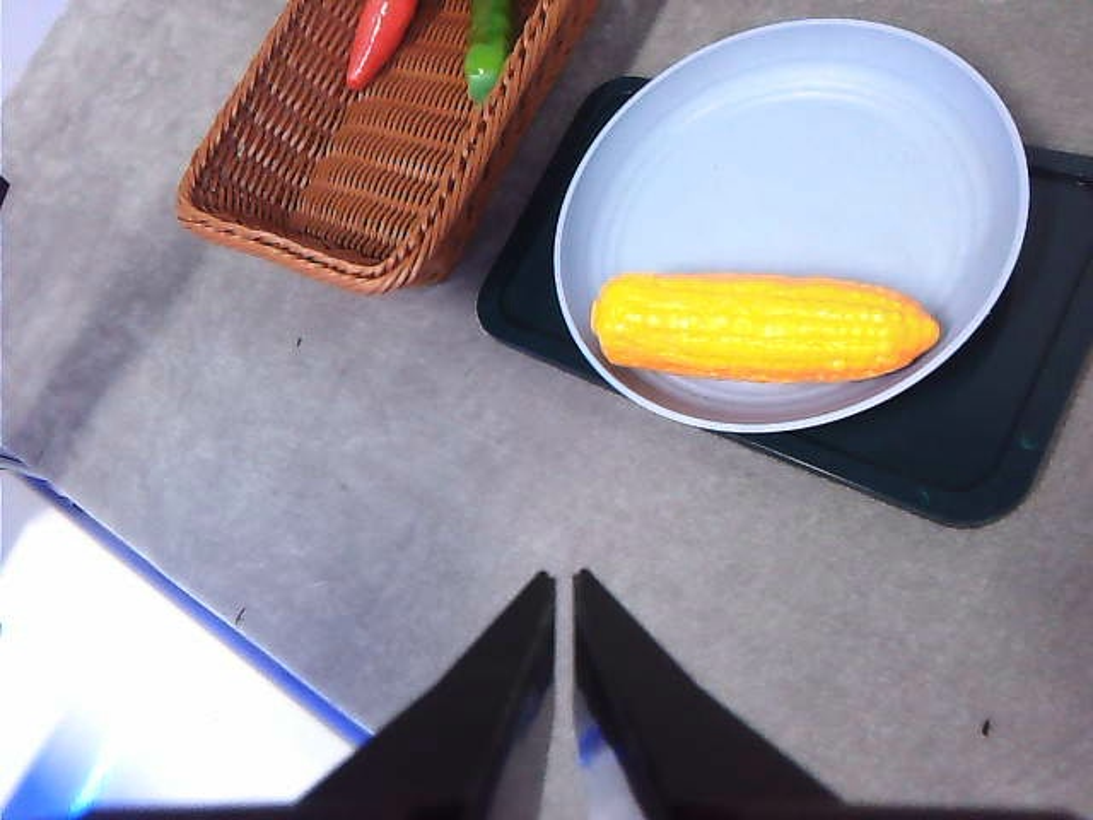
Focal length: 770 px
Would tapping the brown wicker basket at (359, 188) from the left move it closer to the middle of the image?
yes

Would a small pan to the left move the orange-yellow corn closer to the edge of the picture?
yes

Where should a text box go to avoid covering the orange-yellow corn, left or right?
left

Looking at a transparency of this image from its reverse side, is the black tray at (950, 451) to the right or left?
left

